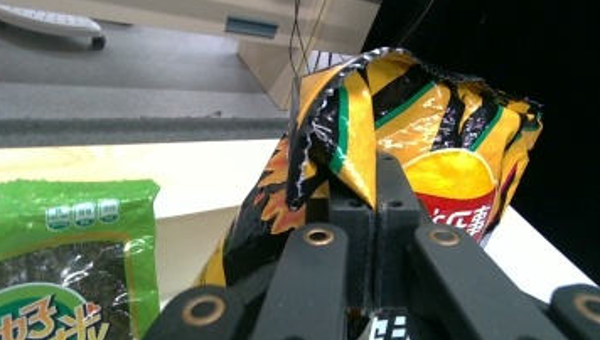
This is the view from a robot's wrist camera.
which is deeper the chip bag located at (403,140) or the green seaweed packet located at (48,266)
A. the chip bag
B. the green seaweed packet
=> B.
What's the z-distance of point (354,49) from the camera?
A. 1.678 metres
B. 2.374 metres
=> A.
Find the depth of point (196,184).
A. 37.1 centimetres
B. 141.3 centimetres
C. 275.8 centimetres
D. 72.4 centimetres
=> A.
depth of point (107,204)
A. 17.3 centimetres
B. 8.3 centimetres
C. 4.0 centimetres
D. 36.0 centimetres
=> A.
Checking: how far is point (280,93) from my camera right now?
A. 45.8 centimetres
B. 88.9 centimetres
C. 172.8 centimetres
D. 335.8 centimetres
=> C.
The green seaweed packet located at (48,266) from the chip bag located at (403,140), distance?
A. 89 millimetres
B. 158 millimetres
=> B.
